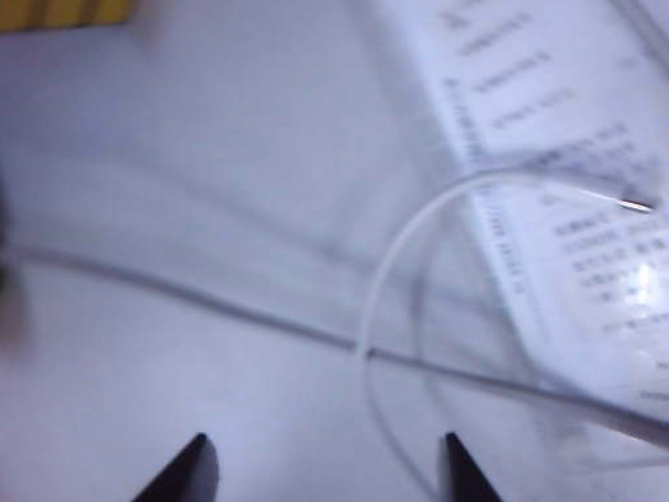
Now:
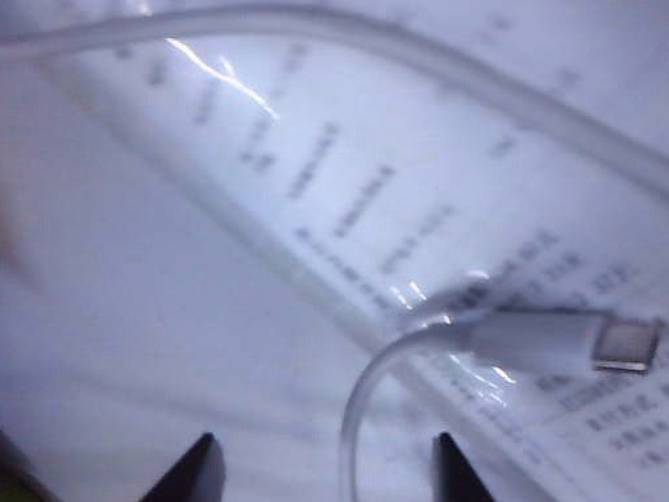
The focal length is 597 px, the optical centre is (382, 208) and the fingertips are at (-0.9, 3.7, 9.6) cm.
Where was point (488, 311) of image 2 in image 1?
[555, 169]
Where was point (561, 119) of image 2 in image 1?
out of view
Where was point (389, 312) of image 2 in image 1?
[477, 157]
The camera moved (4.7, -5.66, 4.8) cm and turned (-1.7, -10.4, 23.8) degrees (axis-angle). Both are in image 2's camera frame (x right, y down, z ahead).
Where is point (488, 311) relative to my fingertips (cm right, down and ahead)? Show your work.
Match in image 1: (555, 169)
Lens distortion: small
With the camera's turn undone = (555, 169) rotated by (1.7, 10.4, -23.8) degrees = (641, 54)
Shift in y = 54 - 311 = -257 px
Pixels from centre = 54 - 208 = -154 px
Depth = (focal length × move down - pixels from centre × move ahead) / shift = (597 × (-5.66) - (-154) × 4.8) / (-257) = (-3379.02 - (-739.2)) / (-257) = -2639.82 / (-257) = 10.3 cm
Right of the camera = (x - centre x) × depth / focal length = (488 - 382) × 10.3 / 597 = 1.8 cm
Down from the camera = (y - centre y) × depth / focal length = (311 - 208) × 10.3 / 597 = 1.8 cm
Offset = (right, down, depth) - fingertips = (1.8, 1.8, 10.3) - (-0.9, 3.7, 9.6) = (2.7, -1.9, 0.7) cm
Is that point where the fingertips would close? no
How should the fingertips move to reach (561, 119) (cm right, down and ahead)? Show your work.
Match in image 1: out of view, so can't triangulate
Depth ≈ 8.0 cm
Right of the camera = (x - centre x) × depth / focal length = (561 - 382) × 8.0 / 597 = 2.4 cm
Down from the camera = (y - centre y) × depth / focal length = (119 - 208) × 8.0 / 597 = -1.2 cm
Offset = (right, down, depth) - fingertips = (2.4, -1.2, 8.0) - (-0.9, 3.7, 9.6) = (3.3, -4.9, -1.6) cm
Is that point where the fingertips would close? no
